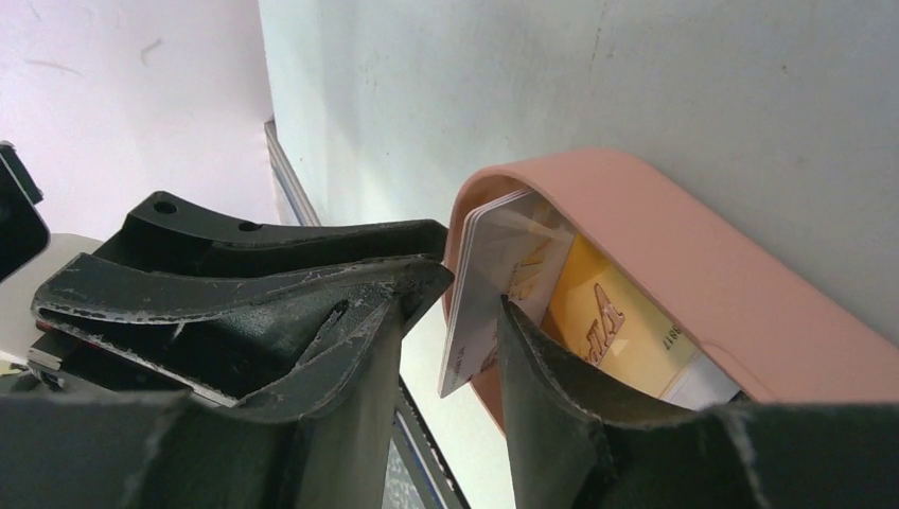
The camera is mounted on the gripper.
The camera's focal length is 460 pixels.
How far is it from the fingertips to the card holder near (794, 349)?
~9.2 centimetres
